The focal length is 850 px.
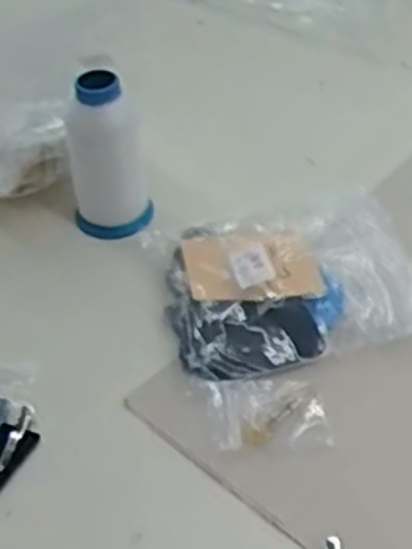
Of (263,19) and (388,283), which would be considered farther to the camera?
(263,19)

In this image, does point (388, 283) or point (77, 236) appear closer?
point (388, 283)

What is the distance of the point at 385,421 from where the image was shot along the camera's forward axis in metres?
0.513

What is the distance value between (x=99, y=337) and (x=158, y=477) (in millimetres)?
115

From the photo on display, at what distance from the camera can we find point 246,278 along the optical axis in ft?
1.865

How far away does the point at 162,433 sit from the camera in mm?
517

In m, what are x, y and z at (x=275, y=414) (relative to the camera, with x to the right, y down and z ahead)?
(0.042, 0.084, 0.519)

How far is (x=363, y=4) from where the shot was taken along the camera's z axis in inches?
33.10

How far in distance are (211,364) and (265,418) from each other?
0.160ft

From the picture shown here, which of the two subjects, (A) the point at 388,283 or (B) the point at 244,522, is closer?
(B) the point at 244,522

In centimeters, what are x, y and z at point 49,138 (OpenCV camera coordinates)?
(-12.2, -10.5, 65.1)

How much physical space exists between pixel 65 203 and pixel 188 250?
4.69 inches

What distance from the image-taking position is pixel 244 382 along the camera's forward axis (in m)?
0.533

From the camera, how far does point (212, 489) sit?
49.2 centimetres

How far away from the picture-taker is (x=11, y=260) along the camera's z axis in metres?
0.656

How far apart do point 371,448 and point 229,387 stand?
0.092 meters

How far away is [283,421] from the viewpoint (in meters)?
0.515

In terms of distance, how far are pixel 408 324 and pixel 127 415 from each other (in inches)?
7.39

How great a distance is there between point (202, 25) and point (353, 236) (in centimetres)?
38.7

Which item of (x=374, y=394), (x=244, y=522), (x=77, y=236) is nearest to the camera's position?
(x=244, y=522)

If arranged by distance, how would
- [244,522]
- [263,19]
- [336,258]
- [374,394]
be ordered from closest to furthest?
[244,522]
[374,394]
[336,258]
[263,19]

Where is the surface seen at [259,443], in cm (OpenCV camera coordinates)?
(3.2, 9.9, 50.8)

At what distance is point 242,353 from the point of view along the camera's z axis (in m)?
0.543
